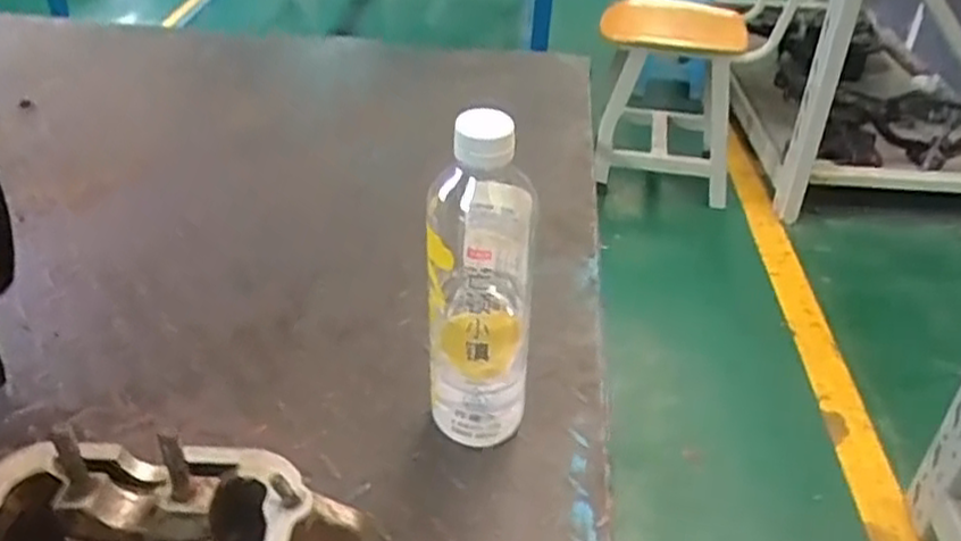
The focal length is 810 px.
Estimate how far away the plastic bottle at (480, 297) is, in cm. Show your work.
Edges: (480, 107), (480, 447)
Real size: about 20.1 cm
Size in the image = 447 - 107 = 340 px
Distance = focal length * real size / size in the image = 810 * 20.1 / 340 = 47.9 cm
